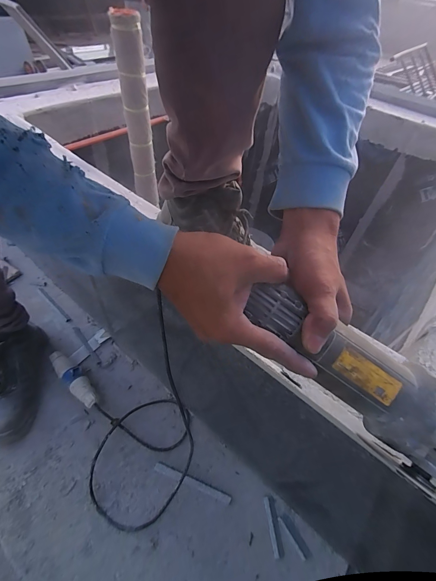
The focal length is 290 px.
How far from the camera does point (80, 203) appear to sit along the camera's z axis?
0.672ft

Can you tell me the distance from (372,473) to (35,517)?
0.662 meters

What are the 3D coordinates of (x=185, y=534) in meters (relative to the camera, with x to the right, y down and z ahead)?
(-0.068, 0.505, 0.594)

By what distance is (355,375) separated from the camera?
0.768 ft

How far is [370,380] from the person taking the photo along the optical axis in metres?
0.234

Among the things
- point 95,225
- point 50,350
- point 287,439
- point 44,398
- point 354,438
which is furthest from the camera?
point 50,350

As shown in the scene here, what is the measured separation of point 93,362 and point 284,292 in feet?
2.365

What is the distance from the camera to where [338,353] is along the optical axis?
0.236 meters

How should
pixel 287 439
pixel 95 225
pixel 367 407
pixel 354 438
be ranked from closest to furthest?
pixel 95 225 < pixel 367 407 < pixel 354 438 < pixel 287 439

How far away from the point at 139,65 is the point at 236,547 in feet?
3.580

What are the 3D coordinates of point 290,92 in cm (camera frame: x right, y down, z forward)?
(7.1, -19.5, 28.2)

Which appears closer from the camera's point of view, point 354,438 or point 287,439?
point 354,438

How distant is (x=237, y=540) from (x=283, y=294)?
0.623 m

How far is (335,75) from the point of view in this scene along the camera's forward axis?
261mm

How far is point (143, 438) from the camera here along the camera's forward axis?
695 mm

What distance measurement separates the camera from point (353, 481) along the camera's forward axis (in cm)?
37.7

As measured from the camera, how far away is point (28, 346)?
2.367 feet

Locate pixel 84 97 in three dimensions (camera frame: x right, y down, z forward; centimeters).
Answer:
(-50.1, -72.6, 108.1)

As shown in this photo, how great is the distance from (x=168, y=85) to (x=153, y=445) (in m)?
0.710

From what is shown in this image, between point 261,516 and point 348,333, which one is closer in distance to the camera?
point 348,333

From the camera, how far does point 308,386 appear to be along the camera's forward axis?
34.3 cm

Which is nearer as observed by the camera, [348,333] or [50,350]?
[348,333]

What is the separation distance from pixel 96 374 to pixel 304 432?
60.0 centimetres
